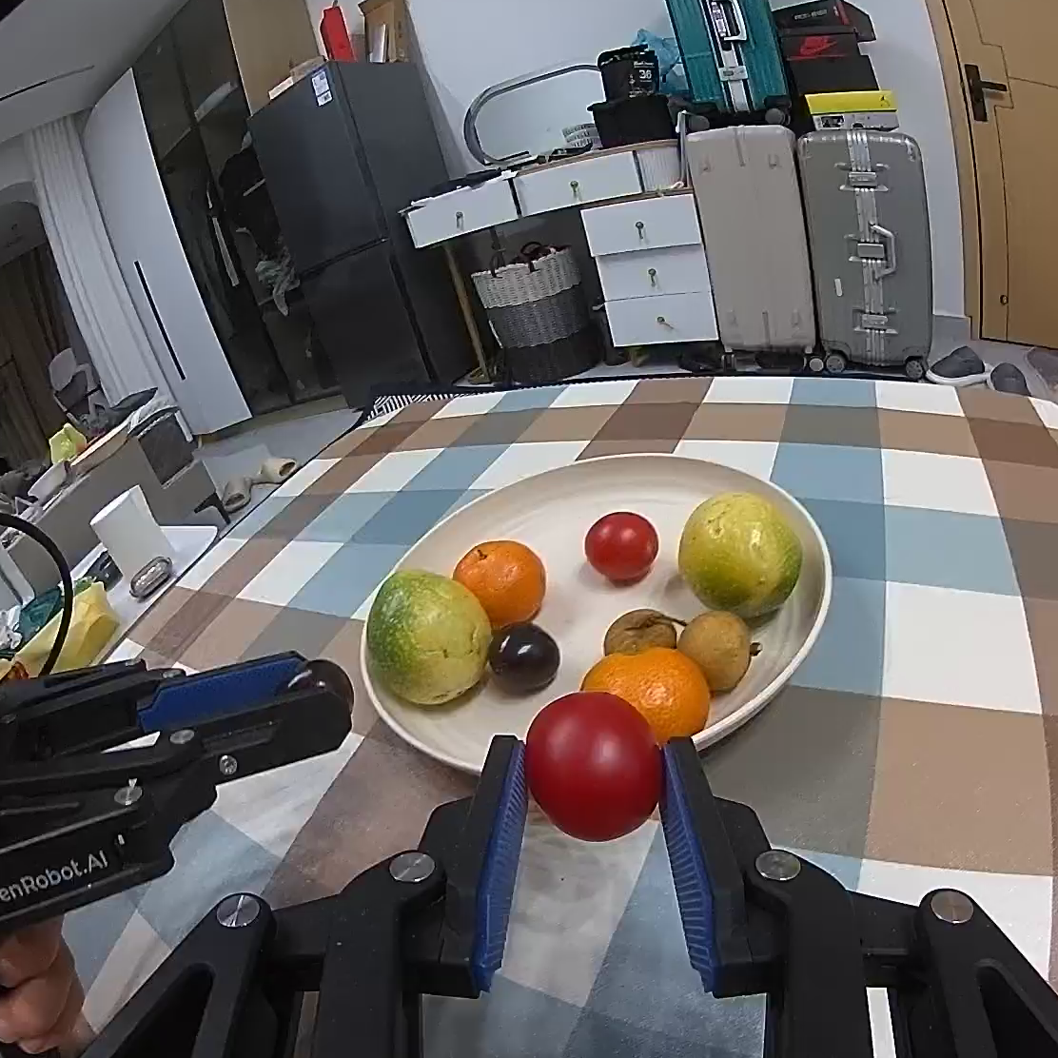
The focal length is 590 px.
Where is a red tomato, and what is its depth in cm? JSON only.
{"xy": [592, 753], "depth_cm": 10.5}
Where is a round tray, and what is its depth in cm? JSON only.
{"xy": [544, 512], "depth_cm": 31.2}
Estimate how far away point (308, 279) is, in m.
2.019
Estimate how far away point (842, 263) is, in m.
1.371
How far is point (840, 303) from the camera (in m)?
1.463
